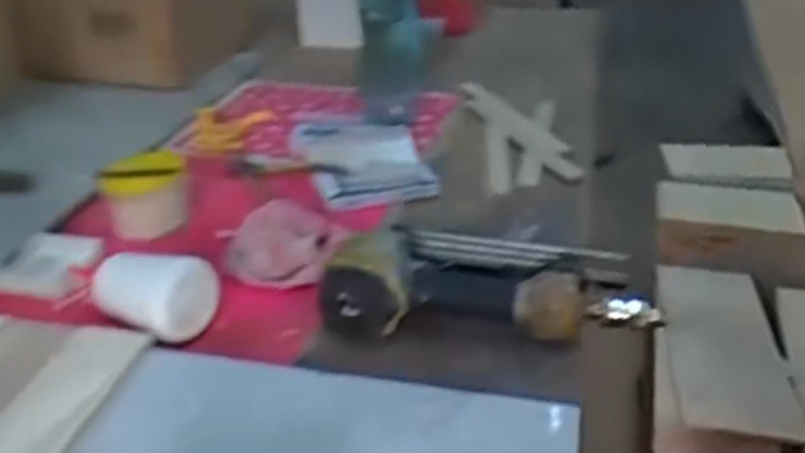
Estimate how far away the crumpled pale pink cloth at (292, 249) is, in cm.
75.7
